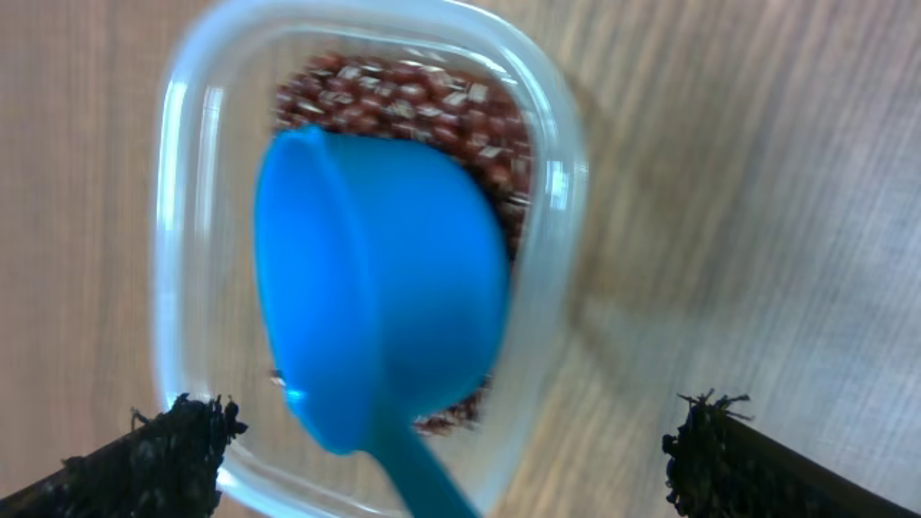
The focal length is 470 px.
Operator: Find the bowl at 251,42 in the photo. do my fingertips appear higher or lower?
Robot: Lower
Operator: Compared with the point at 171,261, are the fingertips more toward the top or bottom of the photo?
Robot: Bottom
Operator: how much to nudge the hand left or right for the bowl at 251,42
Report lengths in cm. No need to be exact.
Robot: 6 centimetres to the left
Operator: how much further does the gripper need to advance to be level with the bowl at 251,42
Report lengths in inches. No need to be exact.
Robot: Approximately 3 inches
